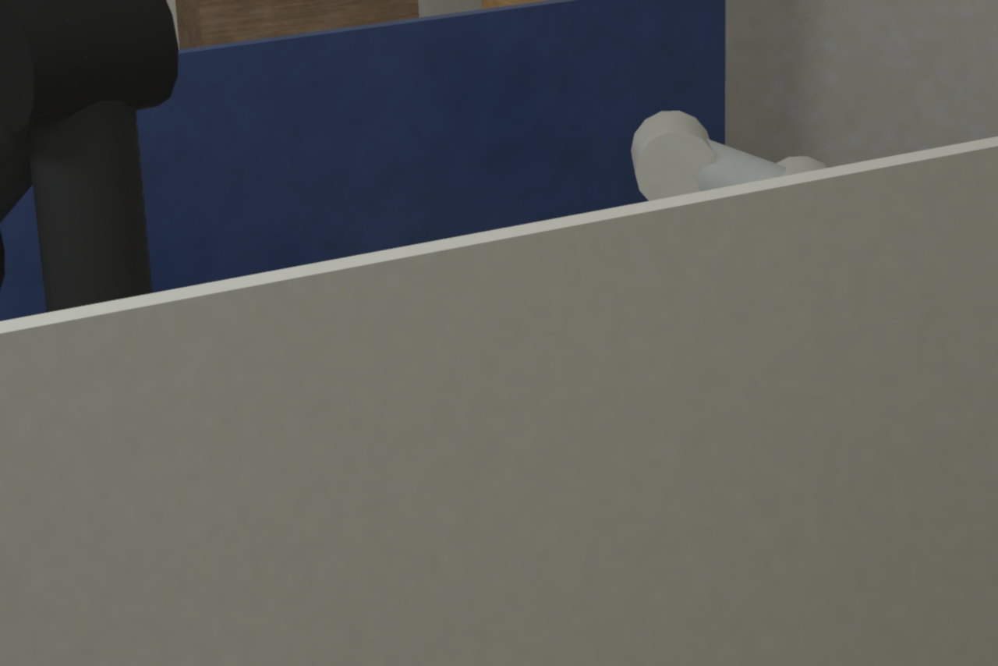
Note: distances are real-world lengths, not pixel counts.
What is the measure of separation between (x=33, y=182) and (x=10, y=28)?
0.410 feet

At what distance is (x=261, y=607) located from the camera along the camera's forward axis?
4.089 feet

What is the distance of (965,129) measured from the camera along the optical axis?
5458mm

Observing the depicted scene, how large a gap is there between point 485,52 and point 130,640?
1300 millimetres

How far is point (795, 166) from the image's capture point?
6.891 ft

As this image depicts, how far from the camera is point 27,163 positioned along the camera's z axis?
152.0cm

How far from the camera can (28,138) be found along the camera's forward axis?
4.880 feet

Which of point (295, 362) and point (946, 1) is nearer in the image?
point (295, 362)

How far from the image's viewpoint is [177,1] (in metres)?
4.513

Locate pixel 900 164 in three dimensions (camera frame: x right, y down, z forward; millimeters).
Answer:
(268, -113, 1382)

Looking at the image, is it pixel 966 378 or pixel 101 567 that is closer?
pixel 101 567

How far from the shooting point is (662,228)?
130.5 centimetres

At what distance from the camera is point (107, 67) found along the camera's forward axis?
1.444 m

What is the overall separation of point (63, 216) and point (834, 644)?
632 millimetres

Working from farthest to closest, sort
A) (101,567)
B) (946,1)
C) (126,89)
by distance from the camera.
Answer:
(946,1) > (126,89) > (101,567)

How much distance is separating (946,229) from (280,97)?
104.7 centimetres

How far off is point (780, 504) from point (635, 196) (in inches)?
45.93

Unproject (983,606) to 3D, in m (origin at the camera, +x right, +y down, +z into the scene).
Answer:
(0.361, 0.204, 1.539)

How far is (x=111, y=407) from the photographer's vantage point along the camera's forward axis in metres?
1.163

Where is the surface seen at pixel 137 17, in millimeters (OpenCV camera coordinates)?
(-254, -222, 1454)

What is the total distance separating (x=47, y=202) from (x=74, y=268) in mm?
51

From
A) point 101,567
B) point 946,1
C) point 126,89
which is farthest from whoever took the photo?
point 946,1
